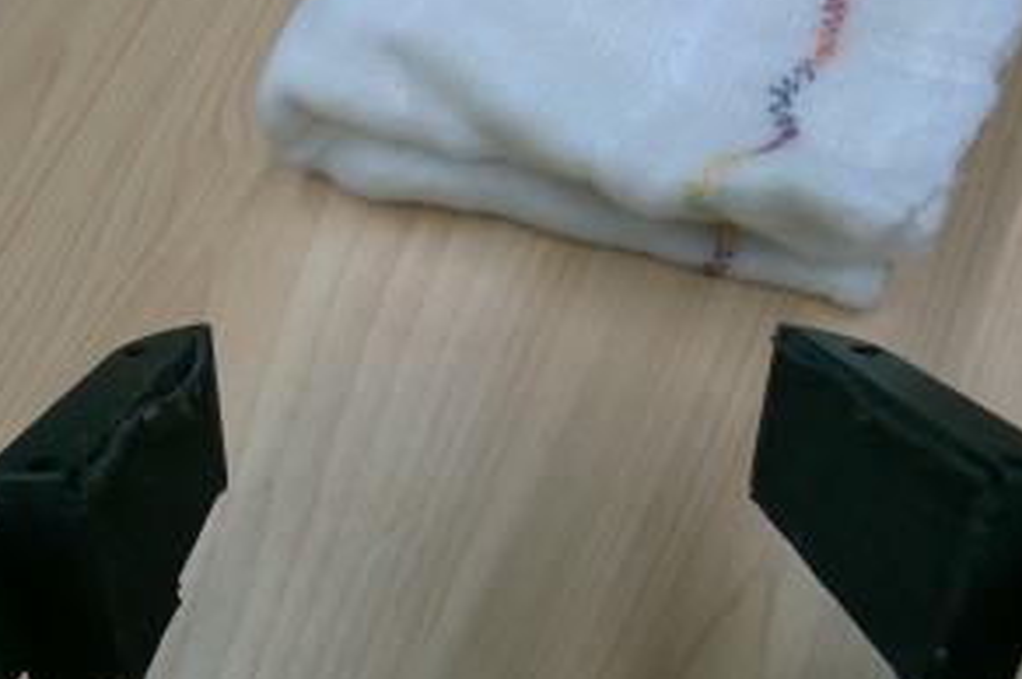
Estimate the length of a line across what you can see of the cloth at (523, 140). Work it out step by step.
Real span ≈ 13.4 cm
Edge pixels: (271, 140), (971, 140)
Apparent span = 971 - 271 = 700 px
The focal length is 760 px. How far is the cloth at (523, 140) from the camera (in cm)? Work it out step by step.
Depth = focal length · real span / apparent span = 760 · 13.4 / 700 = 14.5 cm
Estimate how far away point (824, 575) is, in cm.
9.1
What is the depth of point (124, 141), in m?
0.207
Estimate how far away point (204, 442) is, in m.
0.096
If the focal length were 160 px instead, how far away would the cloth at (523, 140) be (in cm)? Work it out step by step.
Depth = focal length · real span / apparent span = 160 · 13.4 / 700 = 3.1 cm
